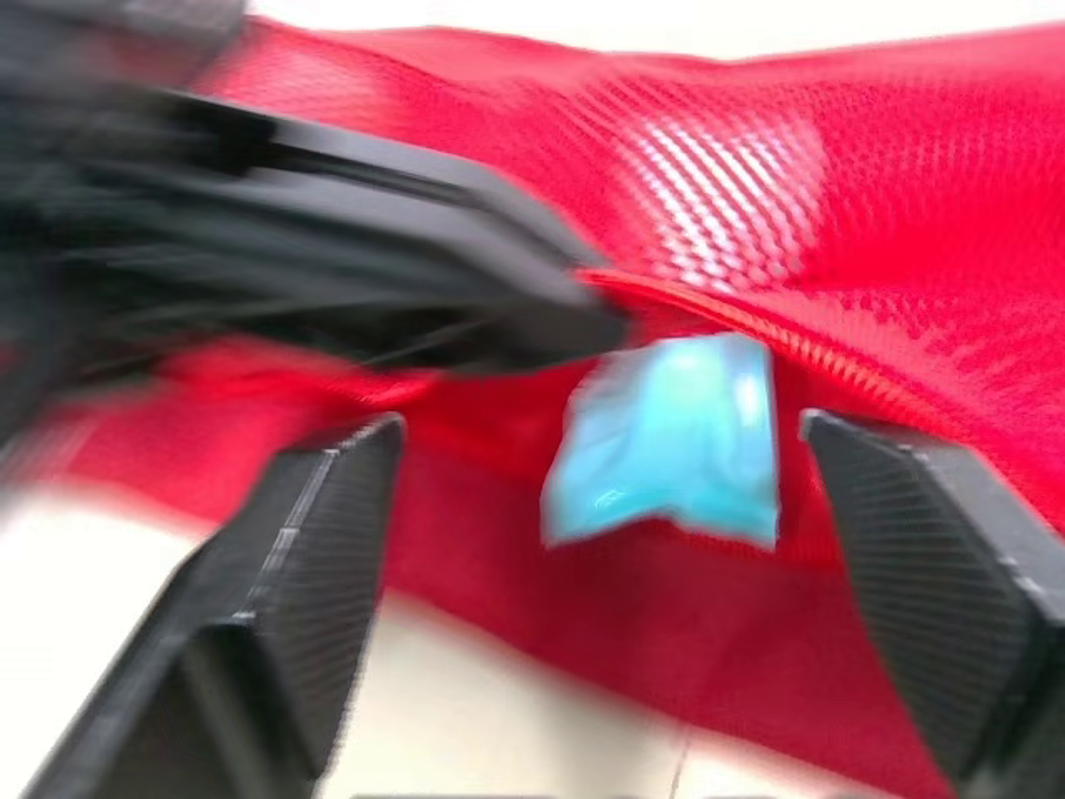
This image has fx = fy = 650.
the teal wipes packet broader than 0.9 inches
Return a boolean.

true

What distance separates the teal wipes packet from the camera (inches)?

4.7

